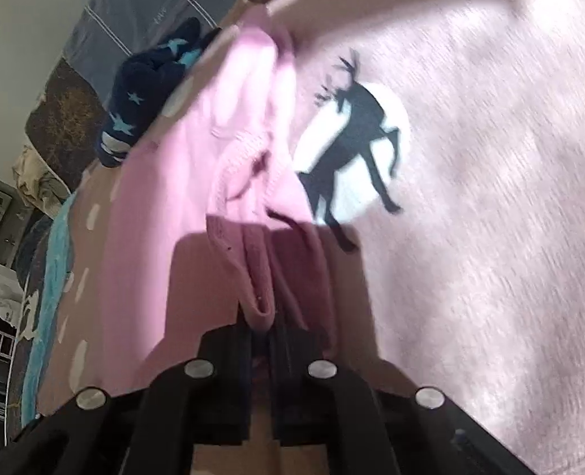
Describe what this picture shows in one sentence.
A dark gripper reaches toward a piece of pink cloth lying on a fuzzy blanket with a dark deer design in a pale oval, with other fabrics in the background.
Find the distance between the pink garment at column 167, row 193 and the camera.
21.1 cm
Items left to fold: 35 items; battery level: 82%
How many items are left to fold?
35 items
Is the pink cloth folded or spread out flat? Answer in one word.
Folded
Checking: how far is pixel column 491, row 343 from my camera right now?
8.1 cm
